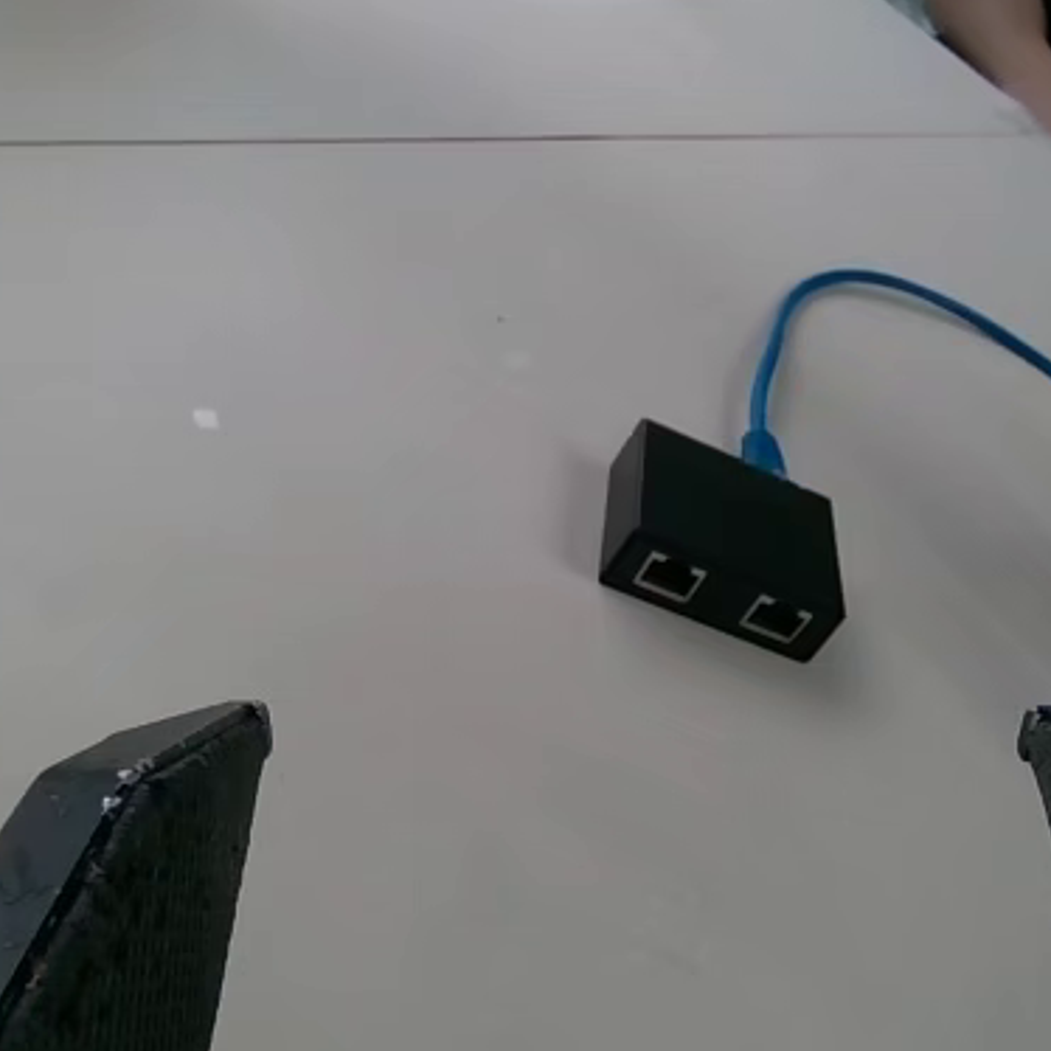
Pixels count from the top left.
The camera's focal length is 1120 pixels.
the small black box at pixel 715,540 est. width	2.3 inches
